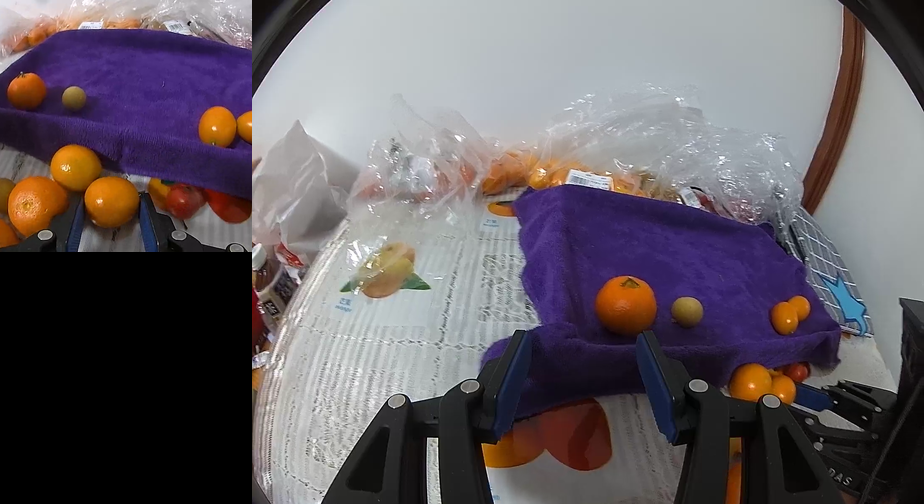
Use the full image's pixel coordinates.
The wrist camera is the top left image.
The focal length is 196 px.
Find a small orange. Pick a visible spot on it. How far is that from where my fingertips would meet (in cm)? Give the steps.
Where the fingertips would meet: at (112, 201), depth ≈ 12.9 cm
Small orange: at (111, 201), depth ≈ 10.4 cm
Forward = object depth - fingertip depth = 10.4 - 12.9 = -2.5 cm
Right of the fingertips ≈ -0.1 cm
Down from the fingertips ≈ -0.7 cm
Total distance = sqrt(forward^2 + right^2 + down^2) = sqrt((-2.5)^2 + (-0.1)^2 + (-0.7)^2) = 2.6 cm
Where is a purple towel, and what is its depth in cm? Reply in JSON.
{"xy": [139, 72], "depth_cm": 22.7}
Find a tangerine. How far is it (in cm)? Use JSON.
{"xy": [27, 90], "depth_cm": 17.9}
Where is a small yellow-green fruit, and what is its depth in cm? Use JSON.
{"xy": [73, 98], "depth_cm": 17.7}
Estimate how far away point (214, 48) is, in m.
0.225
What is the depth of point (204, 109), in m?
0.176
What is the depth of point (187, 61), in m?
0.239
